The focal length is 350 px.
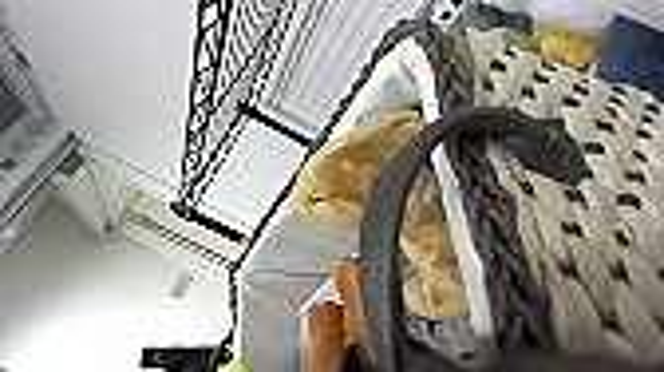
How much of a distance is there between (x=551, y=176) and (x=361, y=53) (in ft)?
2.233

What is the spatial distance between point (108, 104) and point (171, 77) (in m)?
0.385

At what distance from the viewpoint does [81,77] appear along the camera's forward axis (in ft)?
3.718

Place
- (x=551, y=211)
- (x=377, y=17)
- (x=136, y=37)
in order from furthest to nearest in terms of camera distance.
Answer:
(x=136, y=37) → (x=377, y=17) → (x=551, y=211)

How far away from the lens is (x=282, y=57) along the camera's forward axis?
0.826 metres

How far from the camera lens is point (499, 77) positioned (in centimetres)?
15.2

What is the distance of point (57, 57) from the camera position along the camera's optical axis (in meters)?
1.089

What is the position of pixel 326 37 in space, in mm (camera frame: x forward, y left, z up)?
(743, -8, 327)

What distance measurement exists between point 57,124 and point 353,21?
54.66 inches

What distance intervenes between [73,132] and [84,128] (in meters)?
0.086

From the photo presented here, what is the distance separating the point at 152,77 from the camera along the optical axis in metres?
1.029

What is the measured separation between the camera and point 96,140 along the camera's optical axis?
4.784 feet

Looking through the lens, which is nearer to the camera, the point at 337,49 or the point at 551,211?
the point at 551,211

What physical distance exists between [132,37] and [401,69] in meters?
0.985

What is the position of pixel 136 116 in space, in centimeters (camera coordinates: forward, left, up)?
(122.6, 66.2, 25.8)

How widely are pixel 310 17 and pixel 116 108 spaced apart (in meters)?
0.876

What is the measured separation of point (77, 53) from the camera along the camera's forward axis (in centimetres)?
104.4

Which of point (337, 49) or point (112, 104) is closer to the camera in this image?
point (337, 49)

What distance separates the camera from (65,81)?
1183mm

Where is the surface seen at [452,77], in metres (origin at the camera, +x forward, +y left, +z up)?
(0.143, -0.054, 0.046)

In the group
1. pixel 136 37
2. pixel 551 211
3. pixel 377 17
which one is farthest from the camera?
pixel 136 37

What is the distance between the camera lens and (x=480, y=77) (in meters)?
0.151
